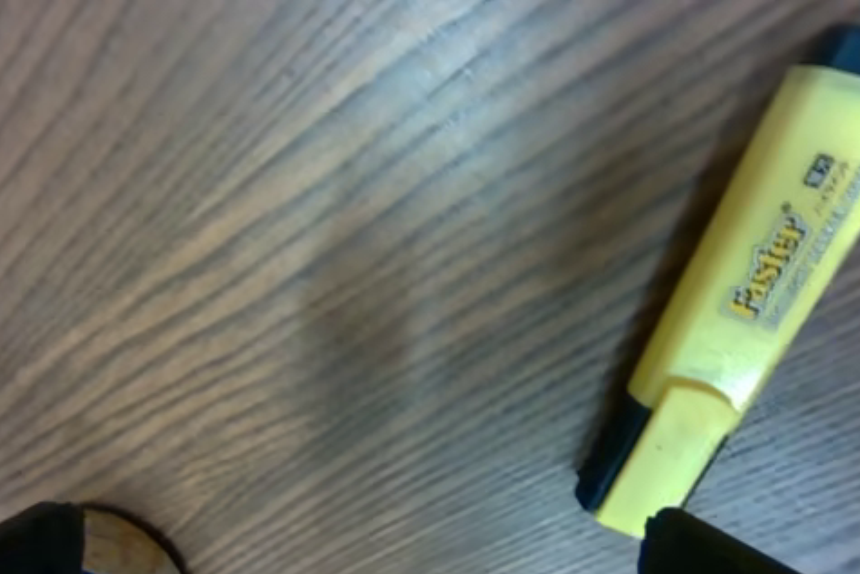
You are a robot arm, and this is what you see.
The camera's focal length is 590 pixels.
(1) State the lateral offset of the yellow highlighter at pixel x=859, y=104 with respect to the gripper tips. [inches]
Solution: right by 3.5 inches
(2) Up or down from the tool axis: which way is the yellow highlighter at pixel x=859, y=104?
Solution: up
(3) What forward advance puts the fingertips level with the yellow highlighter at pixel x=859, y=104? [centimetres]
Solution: 4.0 centimetres
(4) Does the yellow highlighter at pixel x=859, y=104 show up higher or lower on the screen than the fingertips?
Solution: higher
